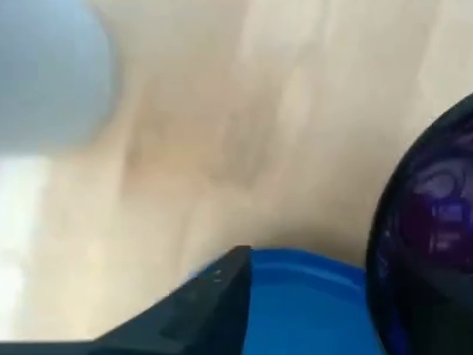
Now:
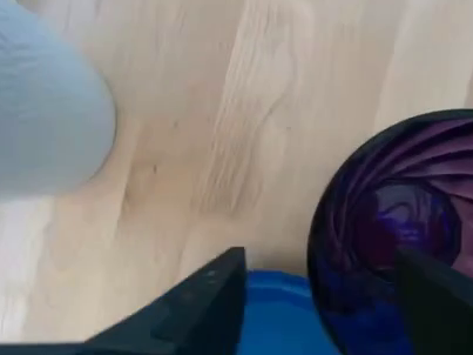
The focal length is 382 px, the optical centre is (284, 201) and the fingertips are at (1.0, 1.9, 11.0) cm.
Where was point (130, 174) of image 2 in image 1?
[134, 135]
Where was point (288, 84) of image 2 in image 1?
[318, 27]
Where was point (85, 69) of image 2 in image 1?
[76, 10]
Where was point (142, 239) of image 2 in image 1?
[147, 208]
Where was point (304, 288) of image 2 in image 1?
[328, 270]
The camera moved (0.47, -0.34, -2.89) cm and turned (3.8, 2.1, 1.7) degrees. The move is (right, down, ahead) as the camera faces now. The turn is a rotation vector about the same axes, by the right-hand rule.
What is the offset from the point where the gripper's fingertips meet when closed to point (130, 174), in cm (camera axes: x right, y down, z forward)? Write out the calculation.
In image 1: (134, 135)
Lens distortion: small
With the camera's turn undone = (134, 135) rotated by (-3.8, -2.1, -1.7) degrees = (117, 165)
Parallax in x = 117 − 130 = -13 px
Pixels from centre = 117 − 284 = -167 px
Depth = (focal length × move right − pixels from centre × move ahead) ÷ parallax = (382 × 0.47 − (-167) × (-2.89)) ÷ (-13) = (179.54 − 482.63) ÷ (-13) = -303.09 ÷ (-13) = 23.3 cm
Right of the camera = (x − centre x) × depth ÷ focal length = (130 − 284) × 23.3 ÷ 382 = -9.4 cm
Down from the camera = (y − centre y) × depth ÷ focal length = (174 − 201) × 23.3 ÷ 382 = -1.6 cm
From the fingertips = (right, down, depth) − fingertips = (-9.4, -1.6, 23.3) − (1.0, 1.9, 11.0) = (-10.4, -3.5, 12.3) cm
Between the fingers? no
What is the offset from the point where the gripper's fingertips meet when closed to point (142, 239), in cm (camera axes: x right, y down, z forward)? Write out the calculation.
In image 1: (147, 208)
Lens distortion: small
With the camera's turn undone = (147, 208) rotated by (-3.8, -2.1, -1.7) degrees = (131, 238)
Parallax in x = 131 − 142 = -11 px
Pixels from centre = 131 − 284 = -153 px
Depth = (focal length × move right − pixels from centre × move ahead) ÷ parallax = (382 × 0.47 − (-153) × (-2.89)) ÷ (-11) = (179.54 − 442.17) ÷ (-11) = -262.63 ÷ (-11) = 23.9 cm
Right of the camera = (x − centre x) × depth ÷ focal length = (142 − 284) × 23.9 ÷ 382 = -8.9 cm
Down from the camera = (y − centre y) × depth ÷ focal length = (239 − 201) × 23.9 ÷ 382 = 2.4 cm
From the fingertips = (right, down, depth) − fingertips = (-8.9, 2.4, 23.9) − (1.0, 1.9, 11.0) = (-9.9, 0.5, 12.9) cm
Between the fingers? no
